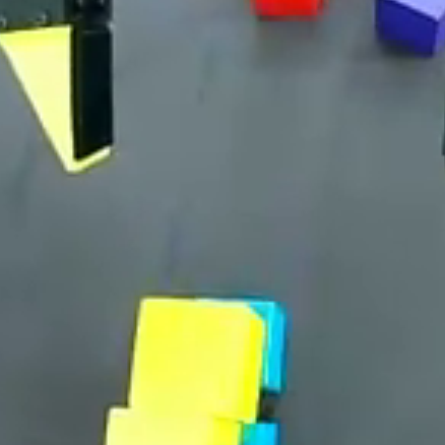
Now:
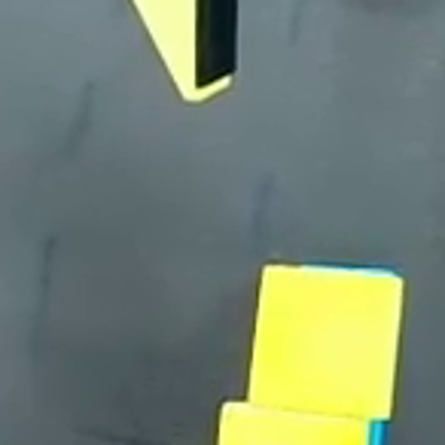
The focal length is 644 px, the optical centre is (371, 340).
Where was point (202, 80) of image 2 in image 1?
[81, 154]
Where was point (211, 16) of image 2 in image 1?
[84, 106]
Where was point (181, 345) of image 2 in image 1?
[106, 372]
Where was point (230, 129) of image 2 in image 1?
[141, 179]
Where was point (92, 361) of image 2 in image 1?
[31, 388]
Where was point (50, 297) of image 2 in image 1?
out of view
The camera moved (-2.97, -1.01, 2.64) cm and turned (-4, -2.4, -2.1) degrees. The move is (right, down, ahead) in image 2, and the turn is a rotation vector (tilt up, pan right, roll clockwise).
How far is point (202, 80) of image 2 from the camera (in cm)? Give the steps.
Same point in image 1: (81, 154)
Lens distortion: too large to triangulate
Estimated depth ≈ 11.2 cm
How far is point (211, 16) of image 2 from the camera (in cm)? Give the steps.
Same point in image 1: (84, 106)
Lens distortion: too large to triangulate
Estimated depth ≈ 10.6 cm
